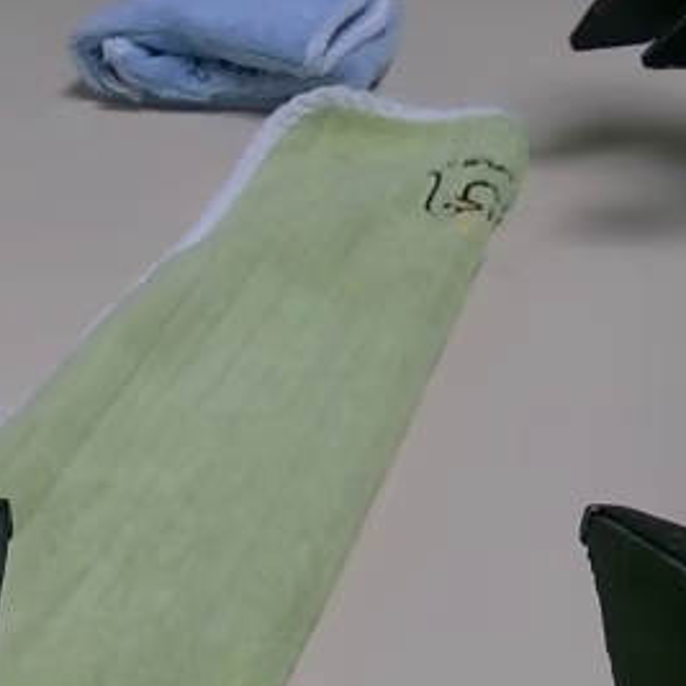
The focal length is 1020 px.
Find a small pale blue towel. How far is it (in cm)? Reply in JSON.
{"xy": [219, 34], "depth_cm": 51.5}
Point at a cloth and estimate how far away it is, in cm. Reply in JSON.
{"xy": [196, 463], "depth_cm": 30.4}
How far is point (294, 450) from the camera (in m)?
0.308
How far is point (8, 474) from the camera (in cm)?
30.9
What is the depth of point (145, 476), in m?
0.301
